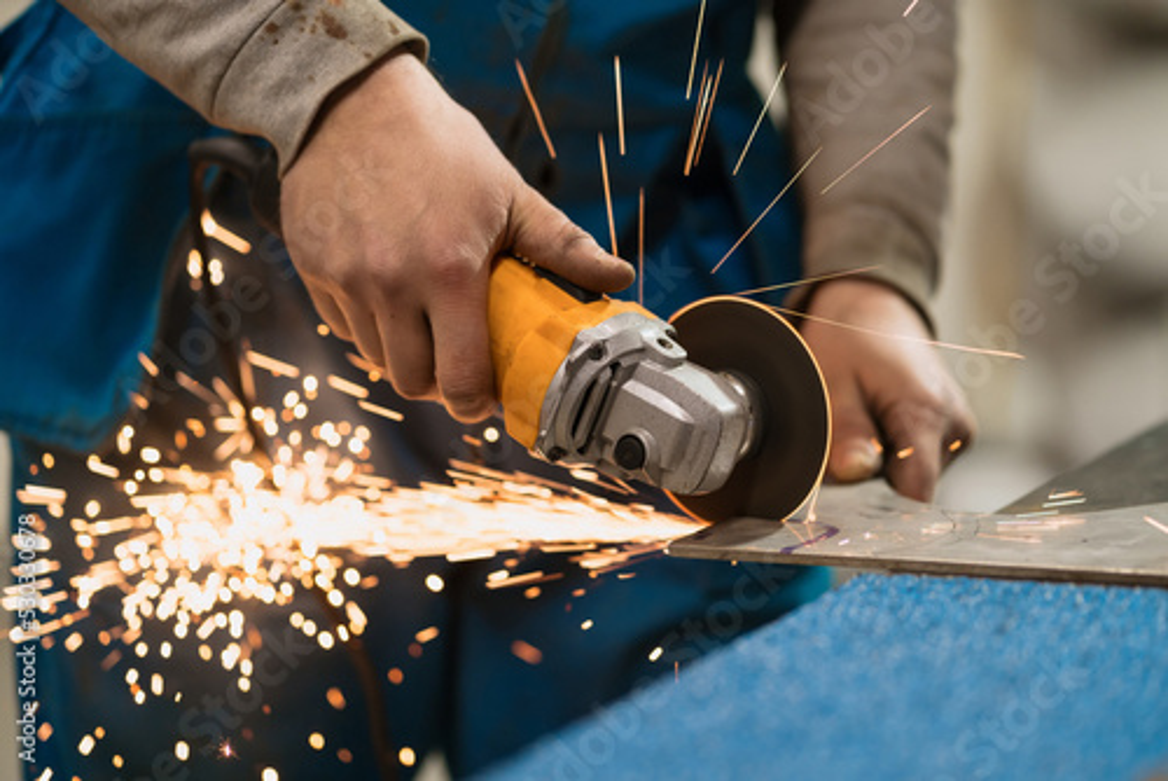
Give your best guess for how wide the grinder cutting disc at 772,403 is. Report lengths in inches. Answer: About 4.7 in.
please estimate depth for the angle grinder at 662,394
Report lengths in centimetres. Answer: Depth: 73.4 cm.
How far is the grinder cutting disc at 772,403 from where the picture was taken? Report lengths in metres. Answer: That's 0.785 m.
